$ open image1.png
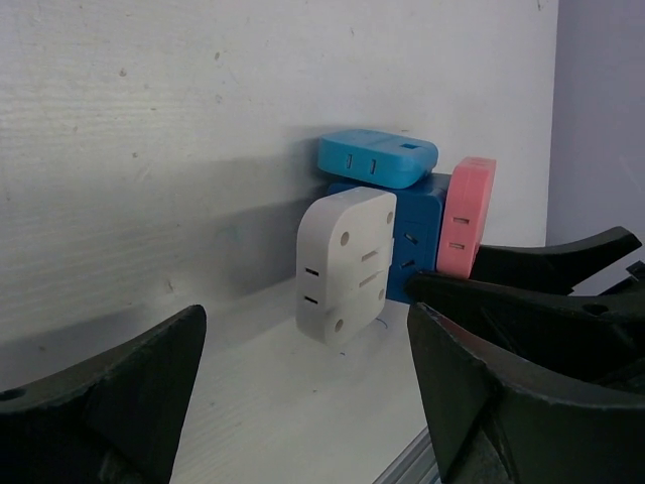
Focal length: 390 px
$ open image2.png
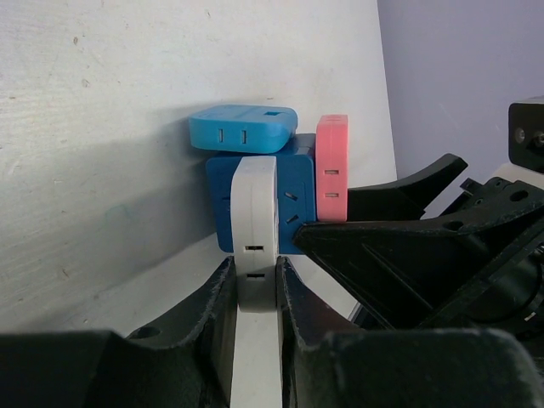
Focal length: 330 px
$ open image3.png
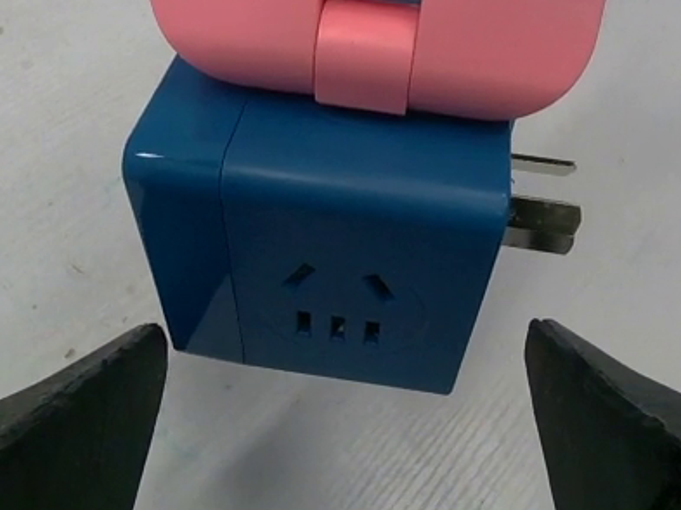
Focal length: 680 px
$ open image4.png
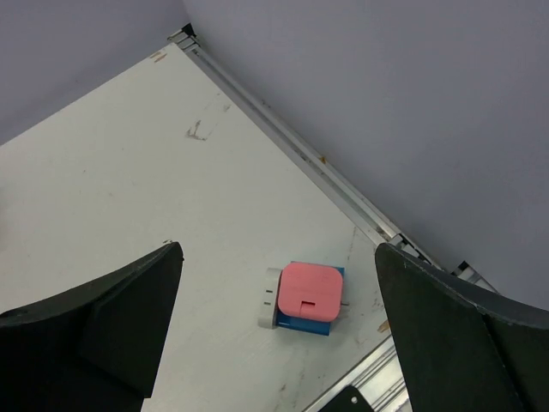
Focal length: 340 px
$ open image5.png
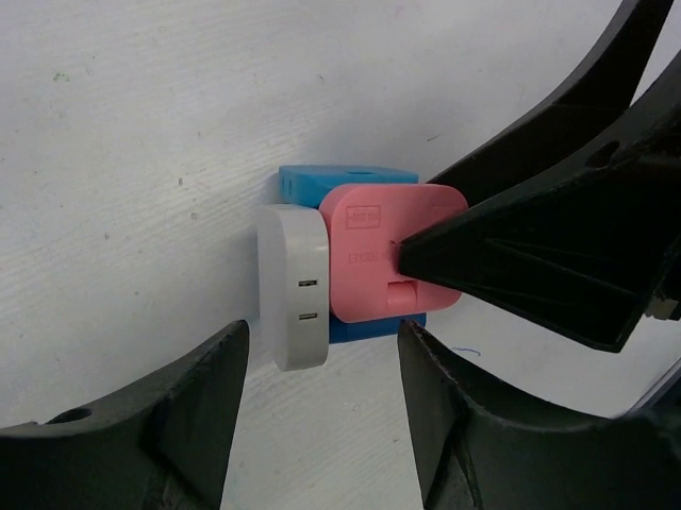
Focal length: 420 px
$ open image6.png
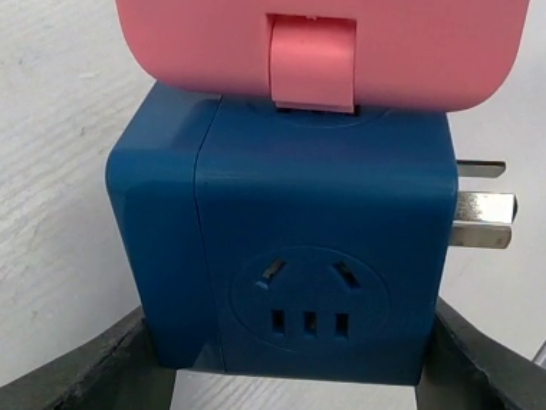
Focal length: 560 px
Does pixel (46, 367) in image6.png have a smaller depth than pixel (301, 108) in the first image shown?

yep

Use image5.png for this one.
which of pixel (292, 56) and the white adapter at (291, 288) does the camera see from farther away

pixel (292, 56)

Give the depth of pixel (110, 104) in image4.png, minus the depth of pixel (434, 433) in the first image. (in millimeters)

532

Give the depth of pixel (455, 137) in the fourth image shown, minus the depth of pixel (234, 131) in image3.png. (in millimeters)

206

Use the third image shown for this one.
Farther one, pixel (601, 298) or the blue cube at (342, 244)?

pixel (601, 298)

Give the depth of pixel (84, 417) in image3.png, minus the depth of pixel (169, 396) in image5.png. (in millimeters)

28

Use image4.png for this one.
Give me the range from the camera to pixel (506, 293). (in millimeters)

386

